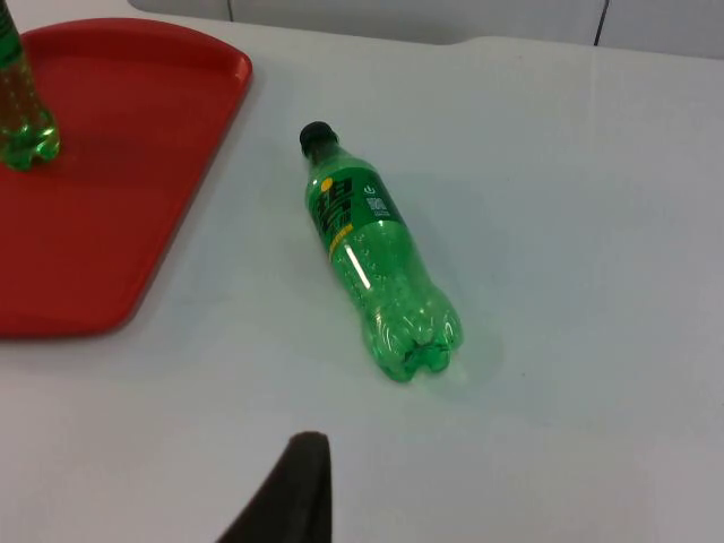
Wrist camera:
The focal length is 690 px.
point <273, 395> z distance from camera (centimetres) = 45.0
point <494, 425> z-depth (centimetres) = 43.5
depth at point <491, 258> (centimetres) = 52.7
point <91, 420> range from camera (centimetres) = 43.9
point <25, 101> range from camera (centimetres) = 55.9
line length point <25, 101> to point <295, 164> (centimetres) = 22.1
